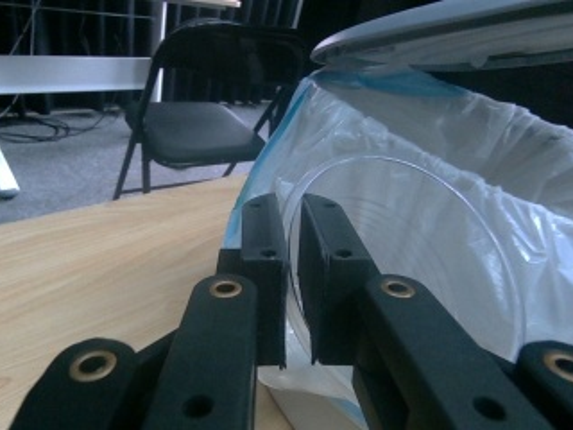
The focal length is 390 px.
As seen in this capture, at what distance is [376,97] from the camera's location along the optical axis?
0.25 m

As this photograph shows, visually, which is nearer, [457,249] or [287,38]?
[457,249]

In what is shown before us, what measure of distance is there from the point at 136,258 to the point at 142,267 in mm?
16

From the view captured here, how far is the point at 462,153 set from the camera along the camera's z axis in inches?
11.69

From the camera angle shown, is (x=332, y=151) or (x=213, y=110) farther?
(x=213, y=110)

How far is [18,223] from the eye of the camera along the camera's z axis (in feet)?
1.32

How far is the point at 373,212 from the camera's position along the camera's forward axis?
184 mm

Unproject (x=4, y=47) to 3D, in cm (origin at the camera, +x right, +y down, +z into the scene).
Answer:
(-114.7, -68.3, 146.3)

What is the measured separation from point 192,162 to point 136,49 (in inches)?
44.77

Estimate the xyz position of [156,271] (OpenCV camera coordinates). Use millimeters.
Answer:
(-138, 60, 400)

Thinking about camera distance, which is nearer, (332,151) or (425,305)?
(425,305)

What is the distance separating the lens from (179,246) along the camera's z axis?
44.1cm

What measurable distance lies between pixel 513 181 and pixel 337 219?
24.7 cm

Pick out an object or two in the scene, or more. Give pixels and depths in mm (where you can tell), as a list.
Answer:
- clear plastic cup (400, 260)
- liner (520, 180): 291 mm

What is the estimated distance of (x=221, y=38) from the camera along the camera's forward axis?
84.9 centimetres

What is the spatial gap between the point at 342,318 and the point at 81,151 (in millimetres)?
1855

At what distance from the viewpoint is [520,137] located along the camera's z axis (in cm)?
29.5

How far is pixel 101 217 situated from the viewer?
0.45 meters
